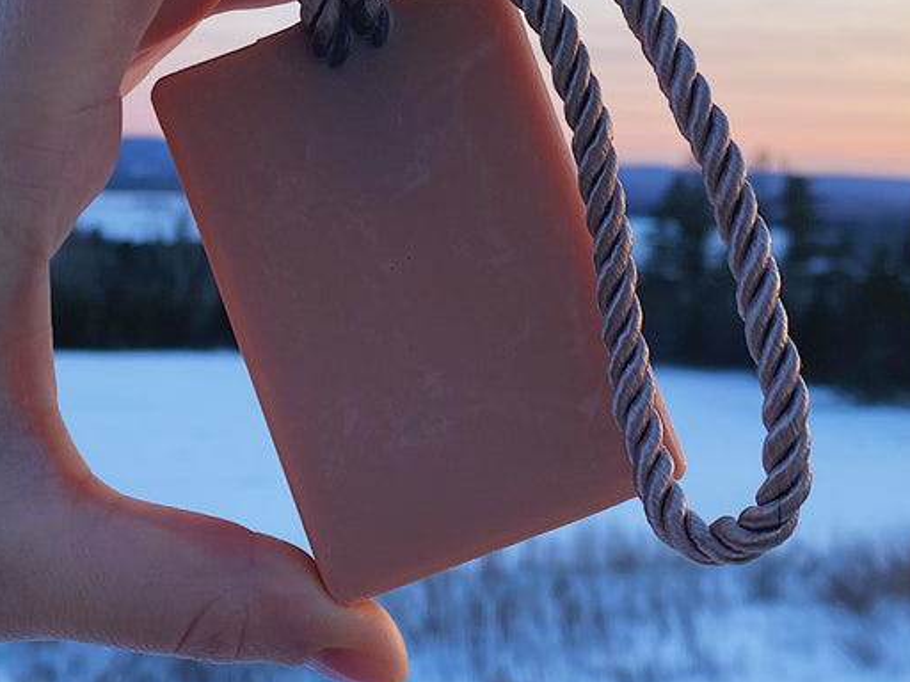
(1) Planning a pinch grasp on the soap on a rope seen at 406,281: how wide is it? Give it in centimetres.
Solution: roughly 5.7 cm
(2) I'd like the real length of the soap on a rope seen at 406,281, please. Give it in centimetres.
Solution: roughly 8.7 cm
